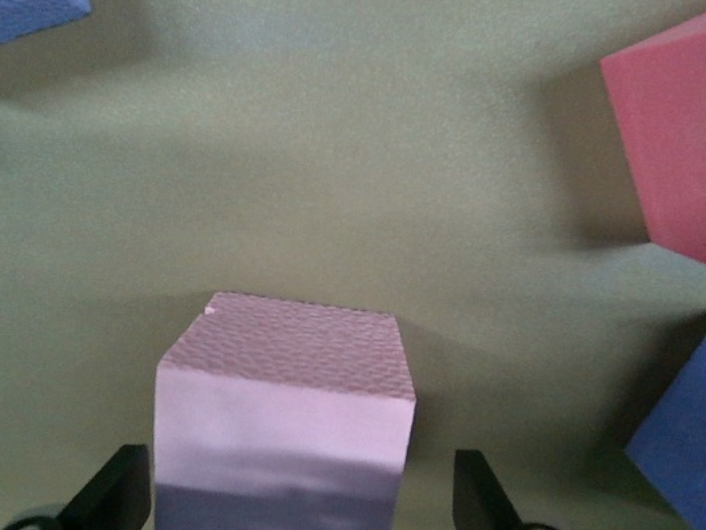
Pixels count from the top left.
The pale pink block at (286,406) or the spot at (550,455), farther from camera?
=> The spot at (550,455).
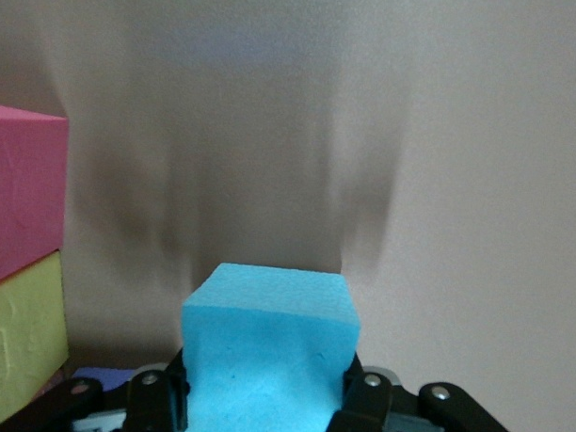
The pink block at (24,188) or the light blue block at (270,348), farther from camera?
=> The pink block.
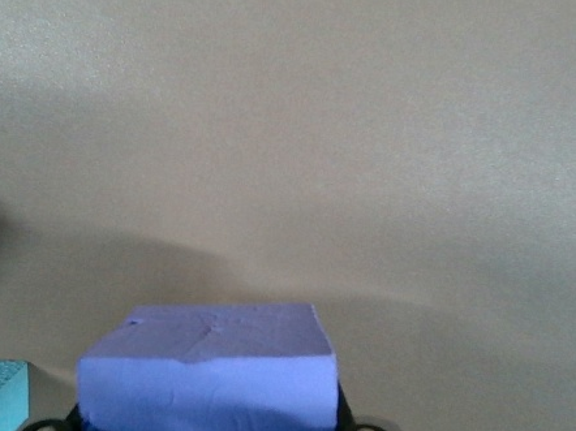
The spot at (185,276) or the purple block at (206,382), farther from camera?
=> The spot at (185,276).
